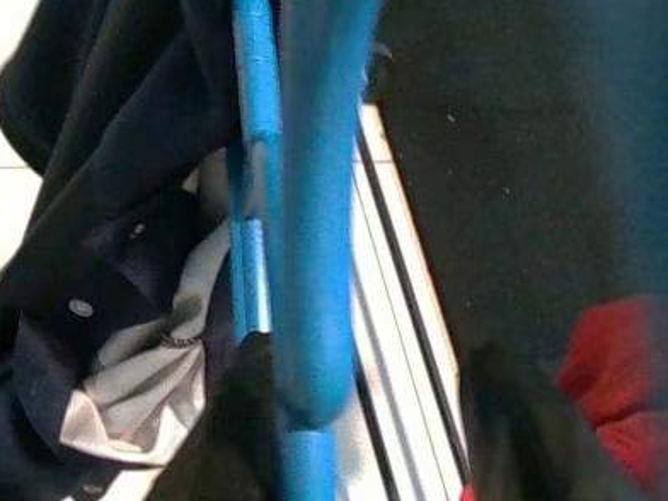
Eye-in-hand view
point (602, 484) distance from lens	6.1 cm.
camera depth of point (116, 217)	20.2 cm.
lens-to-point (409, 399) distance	91.7 cm.
